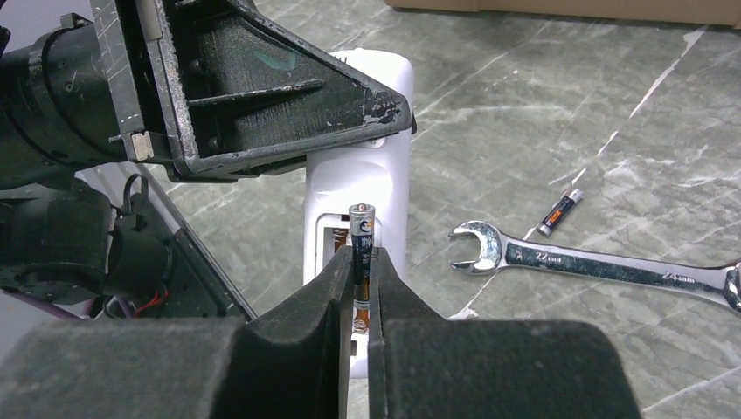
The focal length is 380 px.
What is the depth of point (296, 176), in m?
0.381
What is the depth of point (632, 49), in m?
0.315
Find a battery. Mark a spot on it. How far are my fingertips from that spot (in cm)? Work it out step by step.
Where the fingertips would meet: at (362, 255), depth: about 14.9 cm
Battery: at (572, 196), depth: about 28.3 cm
Ahead = object depth - fingertip depth = 28.3 - 14.9 = 13.4 cm
Right of the fingertips: about 15.3 cm
Down from the fingertips: about -2.7 cm
Distance = sqrt(ahead^2 + right^2 + down^2) = sqrt(13.4^2 + 15.3^2 + (-2.7)^2) = 20.5 cm
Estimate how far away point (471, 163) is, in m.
0.326
